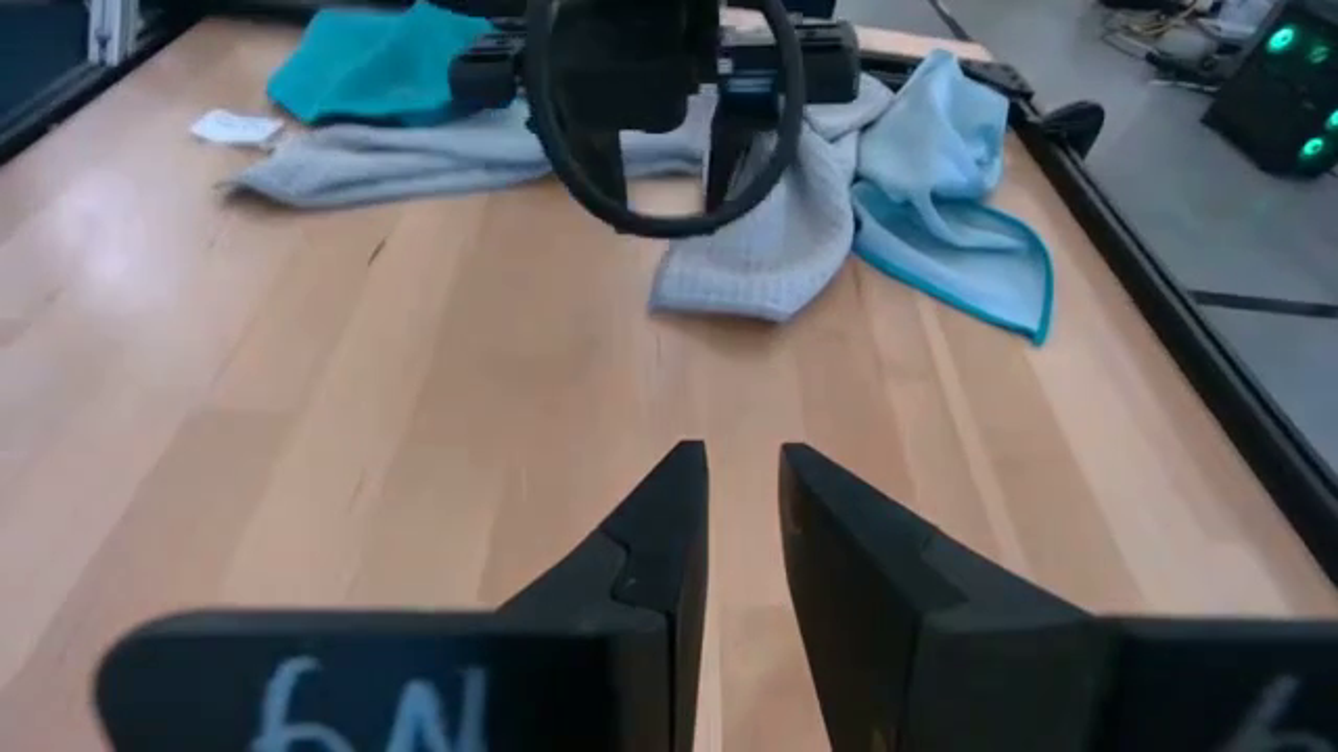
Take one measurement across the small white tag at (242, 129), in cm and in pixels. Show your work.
True size: about 5.4 cm
Opposite edges: (196, 122), (272, 135)
Size in the image = sqrt((272 - 196)^2 + (135 - 122)^2) = 77 px
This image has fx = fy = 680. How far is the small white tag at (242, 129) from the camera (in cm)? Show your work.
Distance = focal length * true size / size in the image = 680 * 5.4 / 77 = 47.7 cm
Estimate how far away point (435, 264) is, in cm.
38.8
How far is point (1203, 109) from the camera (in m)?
3.110
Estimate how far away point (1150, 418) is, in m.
0.373
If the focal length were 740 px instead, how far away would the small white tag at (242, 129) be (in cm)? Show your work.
Distance = focal length * true size / size in the image = 740 * 5.4 / 77 = 51.9 cm
